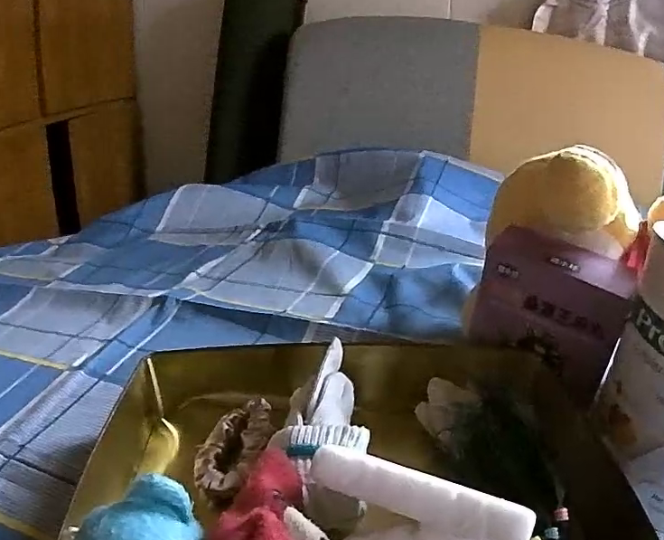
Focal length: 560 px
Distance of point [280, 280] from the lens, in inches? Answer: 23.2 in
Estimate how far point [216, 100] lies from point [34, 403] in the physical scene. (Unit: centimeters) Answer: 98.4 cm
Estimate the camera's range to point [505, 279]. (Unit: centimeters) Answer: 36.6 cm
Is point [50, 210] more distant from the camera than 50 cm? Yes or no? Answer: yes
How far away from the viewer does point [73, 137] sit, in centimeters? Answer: 119.1 cm
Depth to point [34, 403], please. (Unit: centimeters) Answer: 38.9 cm
